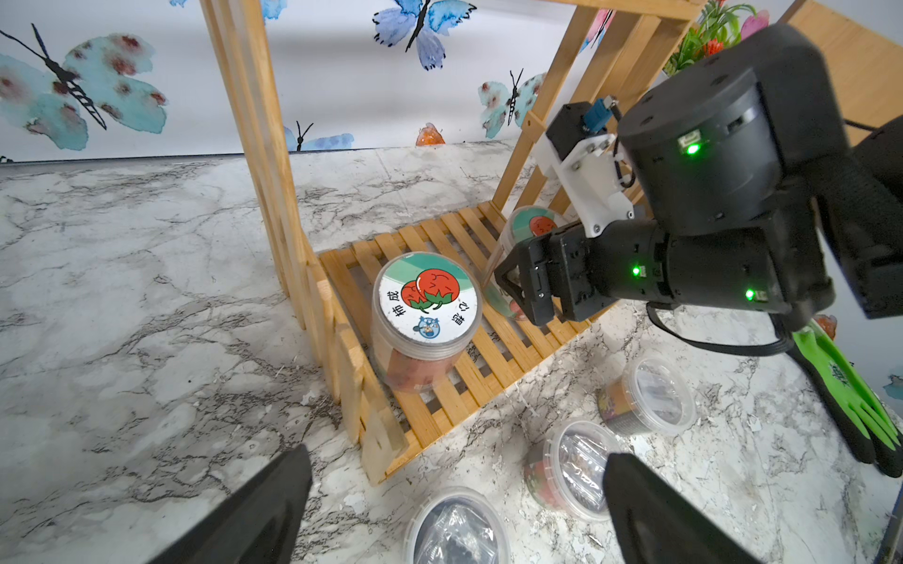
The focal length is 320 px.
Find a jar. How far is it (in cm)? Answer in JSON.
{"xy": [428, 302], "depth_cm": 23.2}
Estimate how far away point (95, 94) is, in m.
0.32
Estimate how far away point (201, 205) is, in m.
0.35
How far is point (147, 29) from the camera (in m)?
0.30
